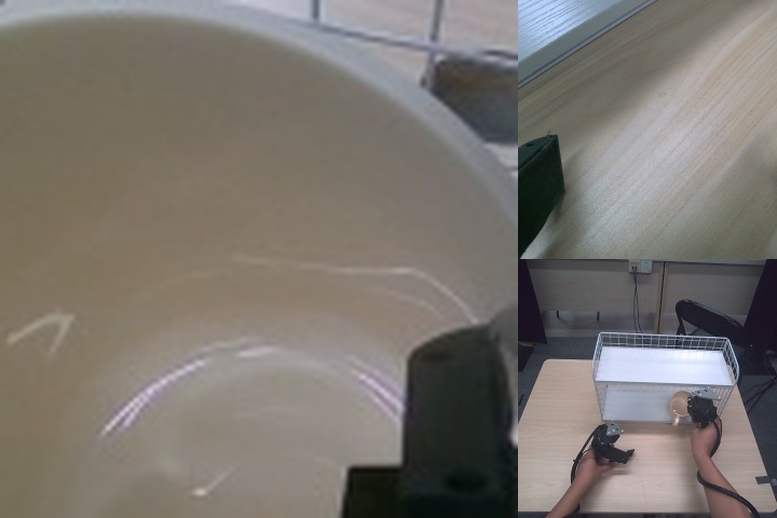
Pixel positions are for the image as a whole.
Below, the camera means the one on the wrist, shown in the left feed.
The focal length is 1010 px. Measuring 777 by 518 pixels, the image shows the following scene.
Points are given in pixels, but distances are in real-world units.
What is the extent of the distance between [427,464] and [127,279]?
0.096m

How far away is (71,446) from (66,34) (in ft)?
0.260

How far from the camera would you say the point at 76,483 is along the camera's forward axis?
0.567ft

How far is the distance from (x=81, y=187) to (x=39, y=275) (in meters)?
0.020

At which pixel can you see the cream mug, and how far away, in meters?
(39, 469), 0.172 meters

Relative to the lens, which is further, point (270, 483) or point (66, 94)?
point (270, 483)

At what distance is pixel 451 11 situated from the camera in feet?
1.122

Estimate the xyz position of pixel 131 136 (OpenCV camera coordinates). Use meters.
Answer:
(-0.016, -0.016, 0.139)

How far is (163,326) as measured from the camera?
17.3 centimetres

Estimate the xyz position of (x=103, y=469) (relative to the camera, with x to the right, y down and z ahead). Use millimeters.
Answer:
(-25, 36, 173)

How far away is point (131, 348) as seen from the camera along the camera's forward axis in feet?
0.571

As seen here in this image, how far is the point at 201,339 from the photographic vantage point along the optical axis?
17.4 centimetres

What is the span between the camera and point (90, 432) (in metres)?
0.174

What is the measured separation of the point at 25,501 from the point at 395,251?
7.5cm

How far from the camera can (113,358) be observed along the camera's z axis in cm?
17.4

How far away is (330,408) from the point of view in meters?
0.169
